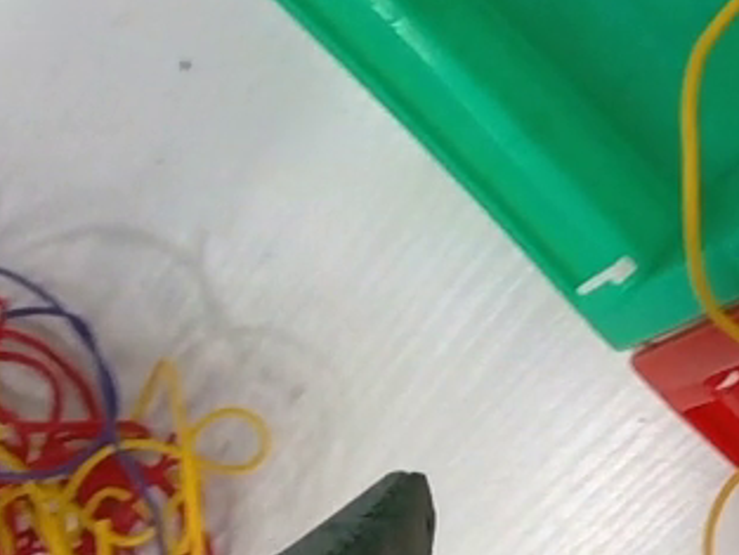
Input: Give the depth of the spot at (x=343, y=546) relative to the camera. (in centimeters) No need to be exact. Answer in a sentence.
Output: The spot at (x=343, y=546) is at a depth of 11 cm.
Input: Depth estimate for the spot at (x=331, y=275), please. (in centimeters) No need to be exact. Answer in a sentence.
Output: The range from the camera to the spot at (x=331, y=275) is 26 cm.
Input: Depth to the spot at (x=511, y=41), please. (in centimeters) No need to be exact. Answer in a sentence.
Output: Along the camera's viewing axis, the spot at (x=511, y=41) is 22 cm out.
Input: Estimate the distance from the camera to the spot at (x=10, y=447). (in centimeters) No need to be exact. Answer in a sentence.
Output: The spot at (x=10, y=447) has a depth from the camera of 28 cm.
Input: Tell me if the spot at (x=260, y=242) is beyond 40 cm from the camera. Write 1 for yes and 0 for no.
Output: 0
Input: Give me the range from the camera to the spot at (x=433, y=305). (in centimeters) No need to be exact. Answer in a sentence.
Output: The photo places the spot at (x=433, y=305) at a depth of 26 cm.
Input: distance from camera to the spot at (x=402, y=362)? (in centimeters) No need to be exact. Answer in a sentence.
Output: Relative to the camera, the spot at (x=402, y=362) sits at a depth of 26 cm.
